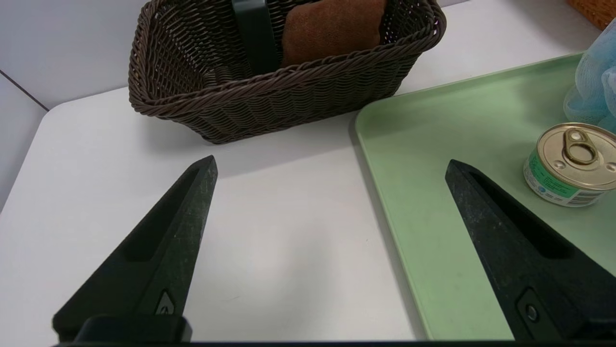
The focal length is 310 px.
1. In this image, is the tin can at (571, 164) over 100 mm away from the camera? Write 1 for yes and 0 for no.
1
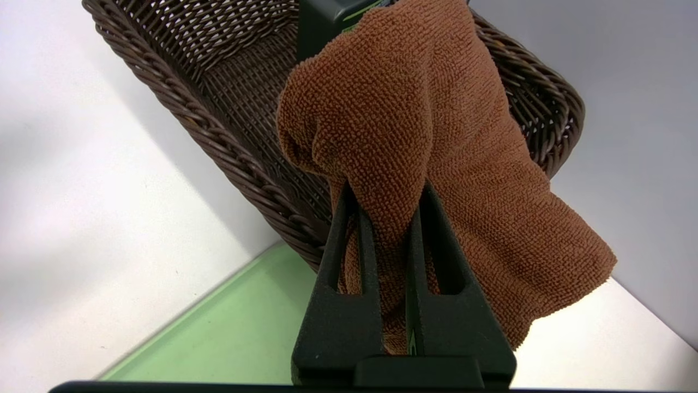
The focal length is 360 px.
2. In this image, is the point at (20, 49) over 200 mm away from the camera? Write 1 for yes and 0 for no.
1
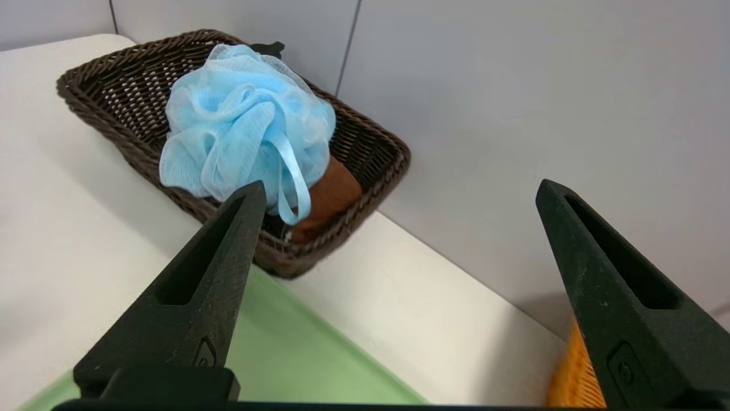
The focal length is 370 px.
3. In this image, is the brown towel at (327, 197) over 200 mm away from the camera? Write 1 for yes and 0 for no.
1
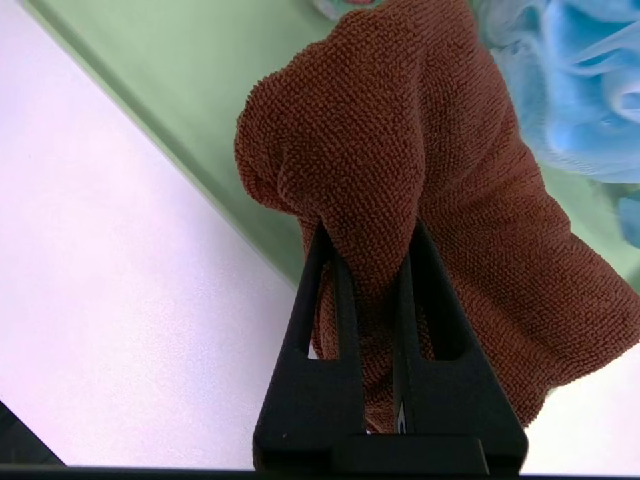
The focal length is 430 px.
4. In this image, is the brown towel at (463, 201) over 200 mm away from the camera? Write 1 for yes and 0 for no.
0
